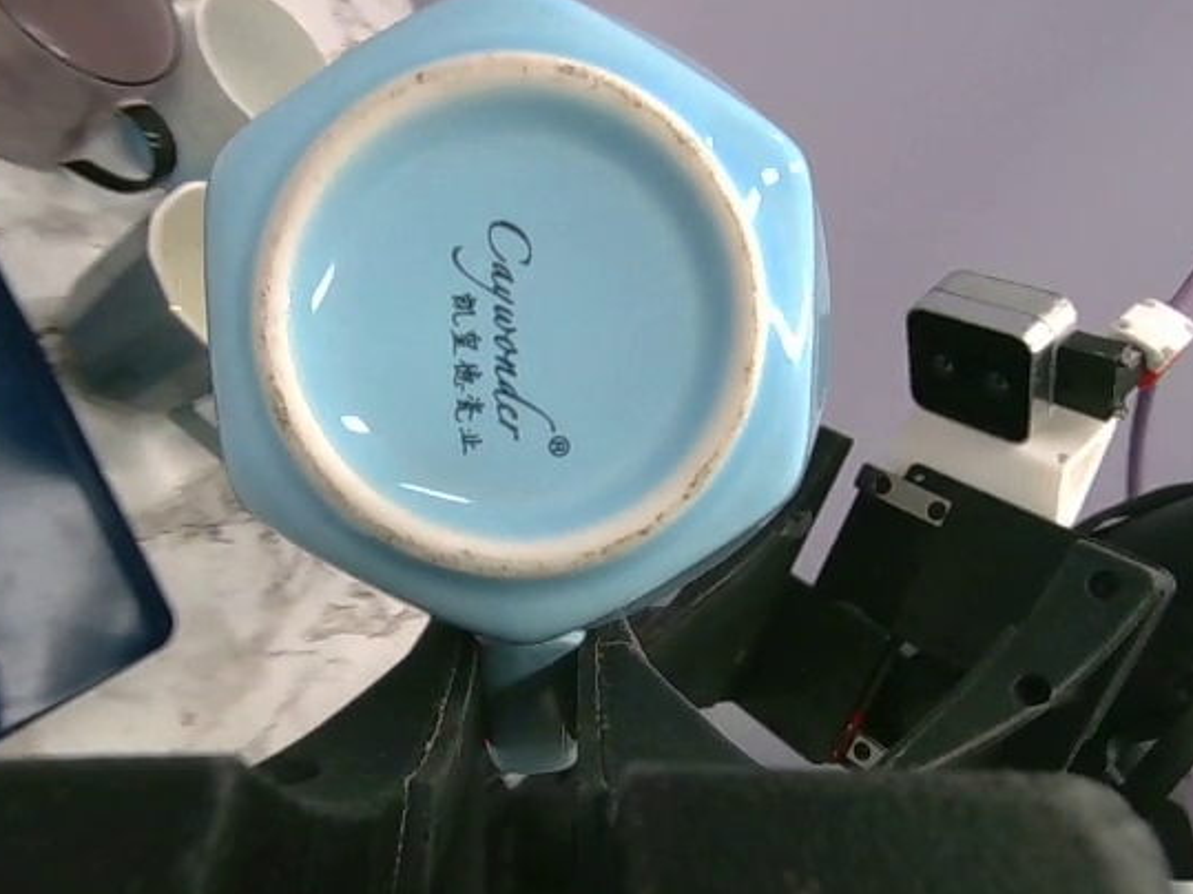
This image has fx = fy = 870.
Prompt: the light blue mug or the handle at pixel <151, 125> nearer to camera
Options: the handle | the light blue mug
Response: the light blue mug

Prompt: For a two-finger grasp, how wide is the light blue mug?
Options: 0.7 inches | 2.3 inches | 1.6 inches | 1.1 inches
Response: 2.3 inches

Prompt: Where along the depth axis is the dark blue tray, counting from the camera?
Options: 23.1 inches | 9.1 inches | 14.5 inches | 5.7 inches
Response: 14.5 inches

